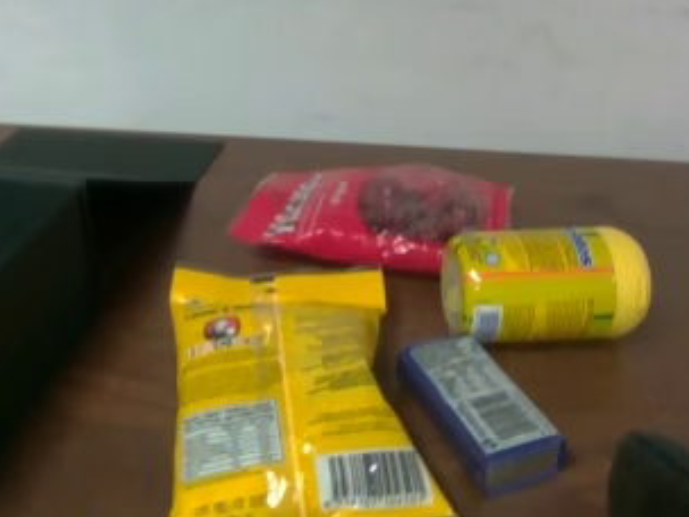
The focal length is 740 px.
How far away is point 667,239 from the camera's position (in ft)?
1.64

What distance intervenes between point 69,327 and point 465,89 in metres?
0.39

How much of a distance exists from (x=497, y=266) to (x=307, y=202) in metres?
0.15

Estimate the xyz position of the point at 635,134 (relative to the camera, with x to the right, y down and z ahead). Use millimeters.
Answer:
(228, -99, 616)

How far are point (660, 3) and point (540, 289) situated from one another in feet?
1.03

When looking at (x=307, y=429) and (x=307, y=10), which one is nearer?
(x=307, y=429)

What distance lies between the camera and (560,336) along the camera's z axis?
0.39m

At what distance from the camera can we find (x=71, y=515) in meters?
0.30

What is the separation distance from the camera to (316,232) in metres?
0.45

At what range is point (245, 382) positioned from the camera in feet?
1.05

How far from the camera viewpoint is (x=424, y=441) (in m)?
0.34

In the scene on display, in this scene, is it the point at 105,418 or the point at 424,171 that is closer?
the point at 105,418

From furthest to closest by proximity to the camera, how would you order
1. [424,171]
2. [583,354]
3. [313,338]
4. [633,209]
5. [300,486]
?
[633,209], [424,171], [583,354], [313,338], [300,486]

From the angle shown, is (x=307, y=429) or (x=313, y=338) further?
(x=313, y=338)

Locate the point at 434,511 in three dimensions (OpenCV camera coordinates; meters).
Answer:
(0.032, 0.095, 0.289)

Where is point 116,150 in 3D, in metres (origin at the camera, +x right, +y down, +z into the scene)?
(-0.196, -0.092, 0.608)

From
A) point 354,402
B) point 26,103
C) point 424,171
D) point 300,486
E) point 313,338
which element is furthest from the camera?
point 26,103

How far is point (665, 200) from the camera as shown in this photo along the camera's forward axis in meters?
0.55

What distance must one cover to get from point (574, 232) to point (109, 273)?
26.9cm

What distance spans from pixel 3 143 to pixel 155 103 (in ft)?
0.47

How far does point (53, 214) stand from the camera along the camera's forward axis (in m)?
0.33

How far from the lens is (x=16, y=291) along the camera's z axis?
30.6 cm

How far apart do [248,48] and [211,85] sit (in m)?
0.05
